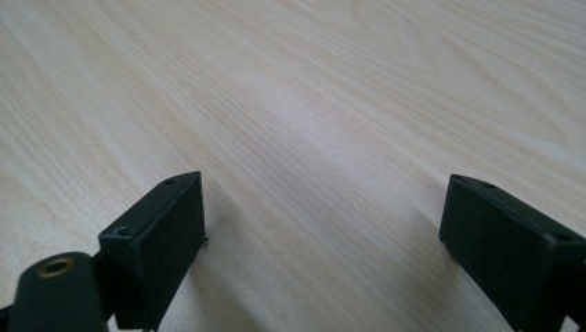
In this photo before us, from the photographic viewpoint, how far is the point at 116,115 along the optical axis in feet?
0.411

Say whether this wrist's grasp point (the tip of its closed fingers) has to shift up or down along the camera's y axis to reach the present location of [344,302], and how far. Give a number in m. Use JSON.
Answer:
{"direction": "down", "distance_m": 0.034}

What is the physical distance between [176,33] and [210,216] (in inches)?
3.99

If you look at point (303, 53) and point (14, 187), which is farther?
point (303, 53)

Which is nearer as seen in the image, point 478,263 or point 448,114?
point 478,263

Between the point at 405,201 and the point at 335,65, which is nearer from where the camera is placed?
the point at 405,201

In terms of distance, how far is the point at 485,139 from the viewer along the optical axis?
11.9 cm

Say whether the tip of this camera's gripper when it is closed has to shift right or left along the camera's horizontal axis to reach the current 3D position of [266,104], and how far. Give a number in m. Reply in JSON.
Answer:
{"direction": "left", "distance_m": 0.020}

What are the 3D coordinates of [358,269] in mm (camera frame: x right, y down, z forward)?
(21, 33, 95)

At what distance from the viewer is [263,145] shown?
11.8 cm

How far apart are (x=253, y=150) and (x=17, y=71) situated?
0.120m

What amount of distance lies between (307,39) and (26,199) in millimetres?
134

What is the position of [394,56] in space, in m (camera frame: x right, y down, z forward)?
(0.049, -0.052, 0.143)

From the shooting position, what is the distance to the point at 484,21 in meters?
0.156

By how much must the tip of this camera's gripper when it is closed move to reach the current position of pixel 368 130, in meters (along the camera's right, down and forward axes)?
(0.022, -0.021, 0.009)

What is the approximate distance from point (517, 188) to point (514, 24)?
100 mm

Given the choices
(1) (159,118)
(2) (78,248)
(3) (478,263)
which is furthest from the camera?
(1) (159,118)

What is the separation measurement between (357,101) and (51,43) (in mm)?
151

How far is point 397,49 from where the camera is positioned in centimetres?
14.5

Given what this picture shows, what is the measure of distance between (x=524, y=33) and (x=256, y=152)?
0.150m

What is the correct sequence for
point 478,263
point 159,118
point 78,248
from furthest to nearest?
point 159,118
point 78,248
point 478,263

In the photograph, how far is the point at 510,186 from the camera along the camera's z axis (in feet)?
0.358

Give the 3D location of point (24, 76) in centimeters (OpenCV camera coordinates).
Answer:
(-12.2, -4.1, 13.6)

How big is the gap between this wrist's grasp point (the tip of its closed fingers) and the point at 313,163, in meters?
0.007

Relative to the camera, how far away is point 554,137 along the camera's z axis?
0.120 m

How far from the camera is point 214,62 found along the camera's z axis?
141 mm

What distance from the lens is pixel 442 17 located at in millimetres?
158
